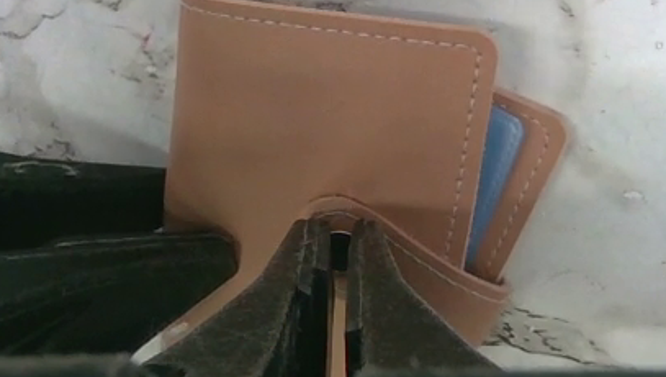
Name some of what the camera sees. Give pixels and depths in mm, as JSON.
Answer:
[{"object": "holder", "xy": [323, 118], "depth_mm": 147}, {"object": "light blue card", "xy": [499, 168], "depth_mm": 146}]

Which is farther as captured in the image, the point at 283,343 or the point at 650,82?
the point at 650,82

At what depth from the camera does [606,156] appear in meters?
0.142

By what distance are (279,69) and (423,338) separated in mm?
77

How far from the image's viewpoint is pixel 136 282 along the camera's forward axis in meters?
0.146

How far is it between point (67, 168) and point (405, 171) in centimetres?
7.2

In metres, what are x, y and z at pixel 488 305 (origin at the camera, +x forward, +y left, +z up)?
(0.157, -0.035, -0.026)

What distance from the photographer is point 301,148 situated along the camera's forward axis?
151mm

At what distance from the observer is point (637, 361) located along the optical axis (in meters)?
0.160

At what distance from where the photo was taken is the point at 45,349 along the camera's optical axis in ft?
0.460

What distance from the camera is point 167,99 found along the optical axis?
0.574ft

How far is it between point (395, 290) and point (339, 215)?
2.00 inches

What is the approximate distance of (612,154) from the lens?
0.142 meters

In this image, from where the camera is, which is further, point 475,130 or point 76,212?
point 76,212

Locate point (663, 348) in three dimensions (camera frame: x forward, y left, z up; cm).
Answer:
(15.6, -7.4, -3.5)

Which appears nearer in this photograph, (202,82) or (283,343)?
(283,343)

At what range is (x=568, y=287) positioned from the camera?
158 mm

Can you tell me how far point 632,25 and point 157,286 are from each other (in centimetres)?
10.9
